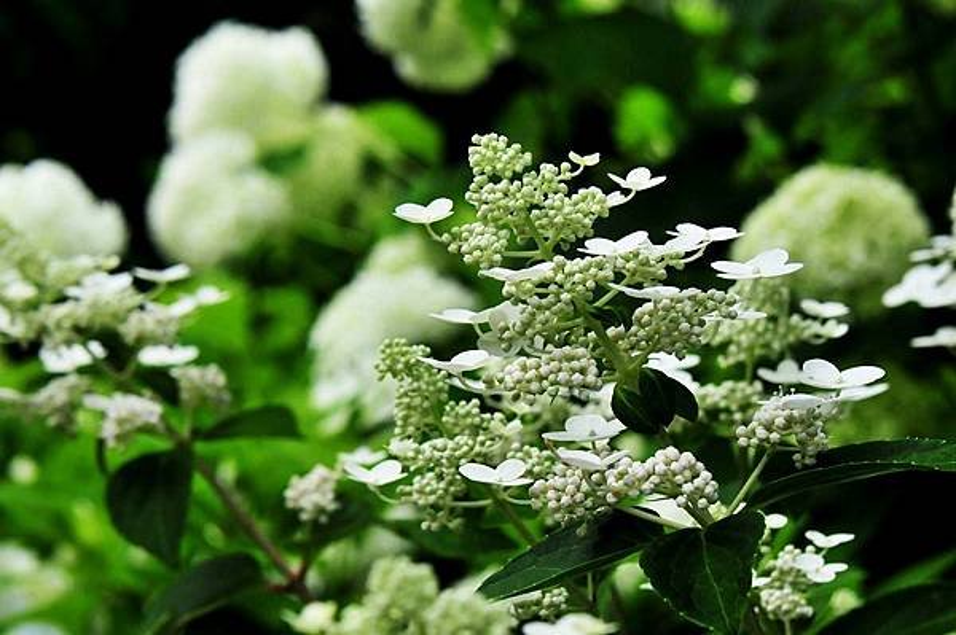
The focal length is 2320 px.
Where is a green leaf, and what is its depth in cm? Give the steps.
Pixel: (571, 554)
Edges: (478, 589), (657, 525)
Size in pixels = √((657 - 478)² + (589 - 525)²) = 190 px
True size ≈ 6.9 cm
Distance from the camera = focal length · true size / size in pixels = 2320 · 6.9 / 190 = 84.3 cm
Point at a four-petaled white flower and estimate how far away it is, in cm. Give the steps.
Pixel: (757, 266)
Edges: (711, 266), (802, 263)
Size in pixels = √((802 - 711)² + (266 - 263)²) = 91 px
True size ≈ 3.4 cm
Distance from the camera = focal length · true size / size in pixels = 2320 · 3.4 / 91 = 86.7 cm
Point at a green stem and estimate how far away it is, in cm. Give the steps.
Pixel: (749, 483)
Edges: (730, 511), (770, 451)
Size in pixels = √((770 - 730)² + (511 - 451)²) = 72 px
True size ≈ 2.7 cm
Distance from the camera = focal length · true size / size in pixels = 2320 · 2.7 / 72 = 87.0 cm
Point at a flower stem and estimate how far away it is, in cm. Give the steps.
Pixel: (252, 529)
Edges: (196, 457), (309, 600)
Size in pixels = √((309 - 196)² + (600 - 457)²) = 182 px
True size ≈ 9.2 cm
Distance from the camera = focal length · true size / size in pixels = 2320 · 9.2 / 182 = 117.3 cm
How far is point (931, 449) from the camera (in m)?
0.85
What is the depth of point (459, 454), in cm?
88.8
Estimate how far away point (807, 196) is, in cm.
156.6
